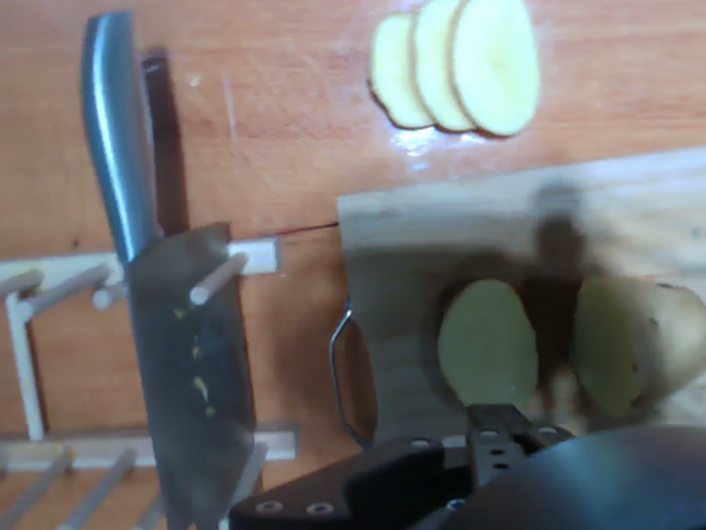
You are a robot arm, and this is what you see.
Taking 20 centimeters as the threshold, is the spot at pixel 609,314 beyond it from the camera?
yes

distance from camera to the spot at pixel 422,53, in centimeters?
~37.0 centimeters

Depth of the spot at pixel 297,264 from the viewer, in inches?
~16.9 inches

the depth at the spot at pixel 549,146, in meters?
~0.406 meters

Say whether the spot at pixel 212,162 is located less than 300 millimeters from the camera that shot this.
no

